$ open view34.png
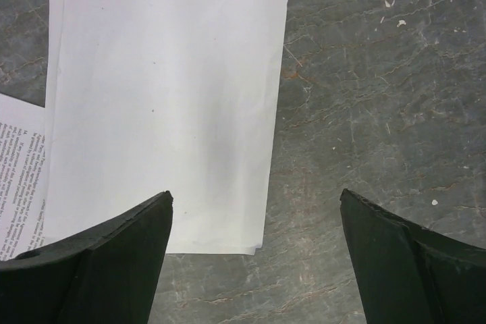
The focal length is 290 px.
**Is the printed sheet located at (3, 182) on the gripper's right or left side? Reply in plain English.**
To center on the printed sheet located at (3, 182), the arm must translate left.

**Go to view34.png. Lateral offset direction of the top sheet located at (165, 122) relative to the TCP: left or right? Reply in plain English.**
Relative to my fingers, the top sheet located at (165, 122) is on my left.

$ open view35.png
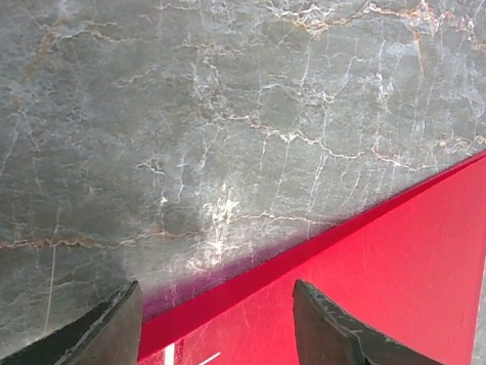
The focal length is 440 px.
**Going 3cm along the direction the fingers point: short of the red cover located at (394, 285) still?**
yes

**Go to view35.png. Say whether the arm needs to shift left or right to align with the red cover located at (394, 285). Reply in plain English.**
With the gripper as reference, the red cover located at (394, 285) sits to the right.

